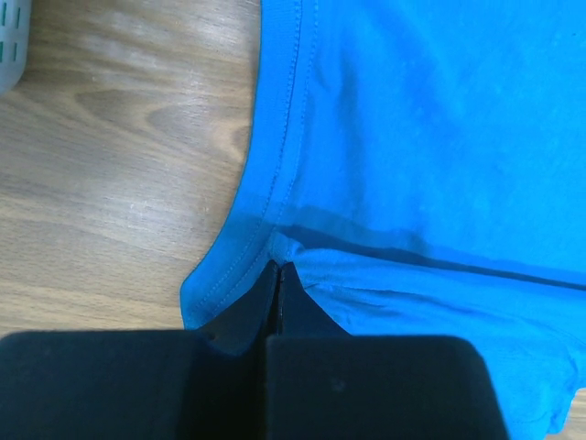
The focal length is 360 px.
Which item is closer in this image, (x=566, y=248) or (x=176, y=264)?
(x=176, y=264)

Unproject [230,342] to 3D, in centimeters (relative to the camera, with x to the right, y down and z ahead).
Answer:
(-1.3, 2.3, 7.0)

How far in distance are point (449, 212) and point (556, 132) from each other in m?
0.063

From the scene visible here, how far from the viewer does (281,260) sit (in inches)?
6.61

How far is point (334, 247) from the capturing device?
0.178 metres

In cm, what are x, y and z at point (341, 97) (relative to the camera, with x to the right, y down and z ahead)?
(2.0, -5.5, 15.4)

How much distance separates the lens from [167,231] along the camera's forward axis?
0.544 feet

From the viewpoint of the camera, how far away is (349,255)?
17.8 cm

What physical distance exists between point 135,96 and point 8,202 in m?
0.073

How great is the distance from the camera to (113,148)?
150mm

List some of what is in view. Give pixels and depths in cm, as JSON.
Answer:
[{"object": "cloth", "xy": [412, 165], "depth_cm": 16.9}]

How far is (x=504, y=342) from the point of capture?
0.209m

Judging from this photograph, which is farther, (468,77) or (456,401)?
(468,77)

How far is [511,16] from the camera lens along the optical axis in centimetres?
14.9

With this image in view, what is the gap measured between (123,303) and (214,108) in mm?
105

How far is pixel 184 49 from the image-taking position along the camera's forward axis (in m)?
0.141

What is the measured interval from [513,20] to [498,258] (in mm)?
114

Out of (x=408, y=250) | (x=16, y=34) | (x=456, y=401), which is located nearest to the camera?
(x=456, y=401)
